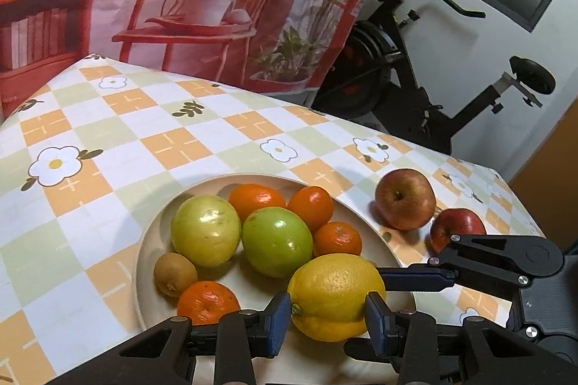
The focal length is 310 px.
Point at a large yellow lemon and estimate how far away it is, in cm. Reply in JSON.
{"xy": [337, 296], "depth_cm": 15.2}
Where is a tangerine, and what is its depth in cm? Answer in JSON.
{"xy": [208, 303], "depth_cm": 14.9}
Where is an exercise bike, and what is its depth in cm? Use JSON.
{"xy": [405, 100], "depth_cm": 123.3}
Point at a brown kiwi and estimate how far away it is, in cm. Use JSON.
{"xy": [175, 275], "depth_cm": 15.8}
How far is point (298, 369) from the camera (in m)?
0.18
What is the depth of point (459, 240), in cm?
20.8
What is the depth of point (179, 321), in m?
0.09
